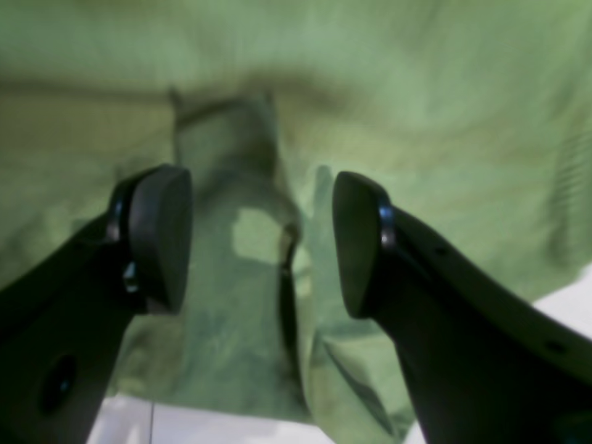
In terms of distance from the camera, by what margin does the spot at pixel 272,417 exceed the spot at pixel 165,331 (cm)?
3.0 cm
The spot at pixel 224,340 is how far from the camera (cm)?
18.2 cm
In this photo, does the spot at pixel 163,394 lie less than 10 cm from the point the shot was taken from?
nope
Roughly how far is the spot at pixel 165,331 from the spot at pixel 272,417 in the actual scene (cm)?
8.9 cm
